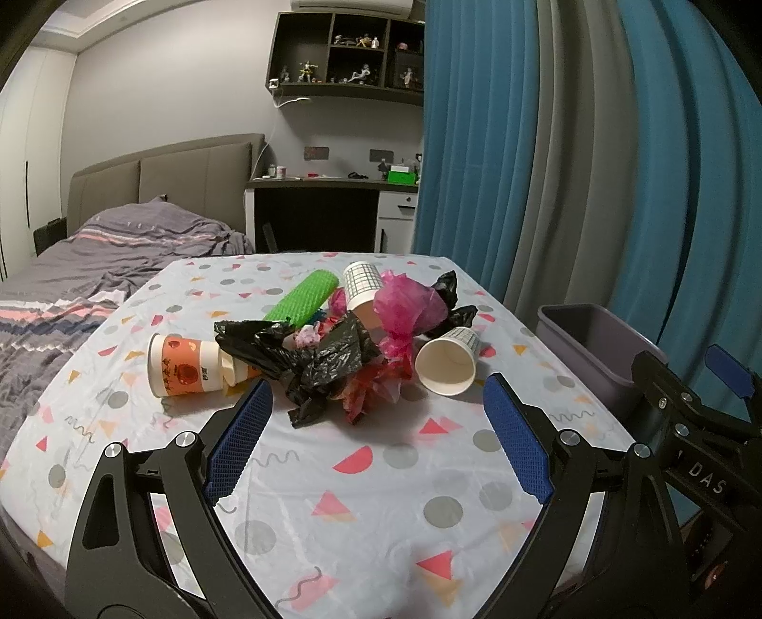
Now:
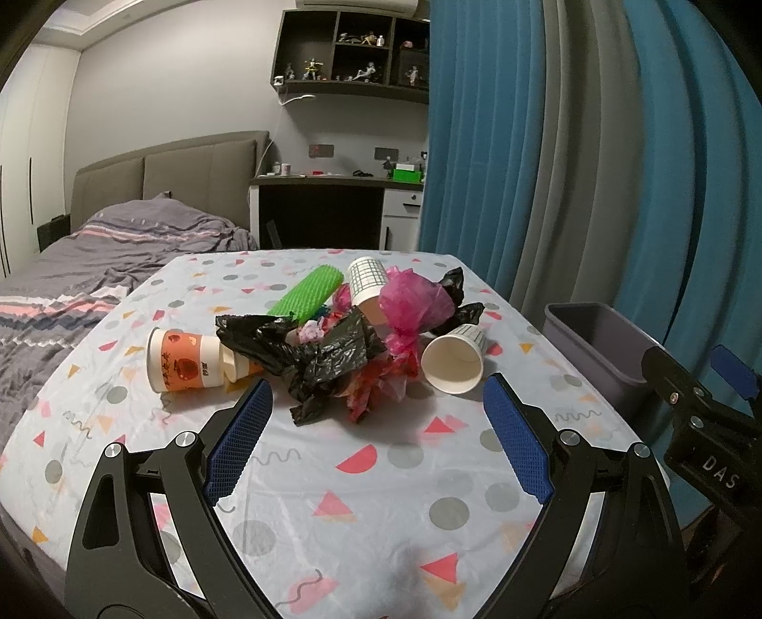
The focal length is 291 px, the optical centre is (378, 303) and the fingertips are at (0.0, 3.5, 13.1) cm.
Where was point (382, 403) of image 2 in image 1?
[377, 405]
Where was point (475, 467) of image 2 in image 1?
[470, 467]
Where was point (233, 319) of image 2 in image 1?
[231, 325]
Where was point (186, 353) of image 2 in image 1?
[186, 358]
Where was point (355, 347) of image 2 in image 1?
[351, 351]
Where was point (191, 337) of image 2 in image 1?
[190, 342]
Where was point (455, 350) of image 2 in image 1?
[449, 353]
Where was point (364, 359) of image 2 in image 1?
[359, 363]
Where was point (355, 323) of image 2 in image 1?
[350, 328]
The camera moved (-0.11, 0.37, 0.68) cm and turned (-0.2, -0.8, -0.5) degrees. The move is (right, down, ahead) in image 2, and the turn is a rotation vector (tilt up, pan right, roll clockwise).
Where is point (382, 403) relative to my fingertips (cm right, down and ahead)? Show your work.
In image 1: (377, 405)
Lens distortion: small
With the camera's turn undone = (377, 405) rotated by (0.2, 0.8, 0.5) degrees = (380, 404)
Shift in x = 380 - 382 = -2 px, too small to triangulate
Estimated depth ≈ 28.3 cm
Right of the camera ≈ 0.4 cm
Down from the camera ≈ 10.1 cm
Offset = (right, down, depth) - fingertips = (0.4, 10.1, 28.3) - (0.0, 3.5, 13.1) = (0.4, 6.6, 15.2) cm
If I closed now, would that point be between the fingertips? no
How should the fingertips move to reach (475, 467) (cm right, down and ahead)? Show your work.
In image 1: (470, 467)
Lens distortion: too large to triangulate
Estimated depth ≈ 21.4 cm
Right of the camera ≈ 8.4 cm
Down from the camera ≈ 14.3 cm
Offset = (right, down, depth) - fingertips = (8.4, 14.3, 21.4) - (0.0, 3.5, 13.1) = (8.4, 10.8, 8.3) cm
If I closed now, would that point be between the fingertips? no
